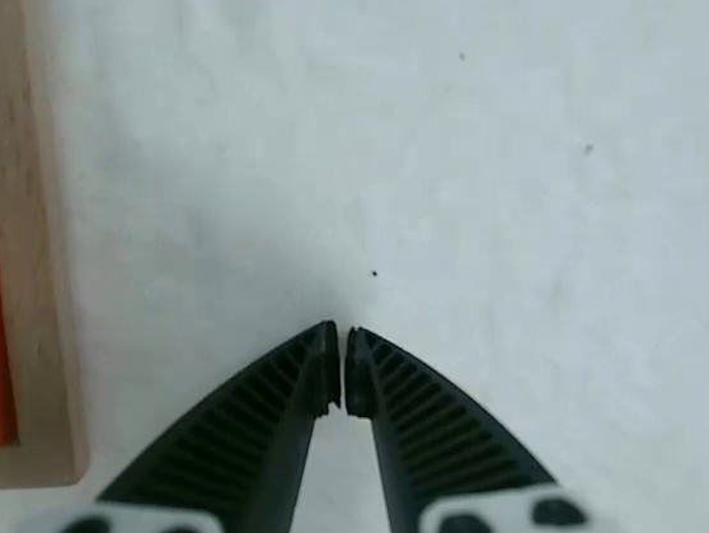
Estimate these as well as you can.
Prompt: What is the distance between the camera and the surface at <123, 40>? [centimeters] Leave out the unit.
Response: 11

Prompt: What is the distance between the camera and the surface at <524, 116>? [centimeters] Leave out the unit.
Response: 11

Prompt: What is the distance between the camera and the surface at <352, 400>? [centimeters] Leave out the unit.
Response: 11

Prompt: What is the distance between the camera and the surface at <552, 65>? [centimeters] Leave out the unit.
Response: 11

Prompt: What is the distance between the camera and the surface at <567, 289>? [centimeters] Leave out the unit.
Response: 12

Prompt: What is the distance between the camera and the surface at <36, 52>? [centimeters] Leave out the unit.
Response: 11

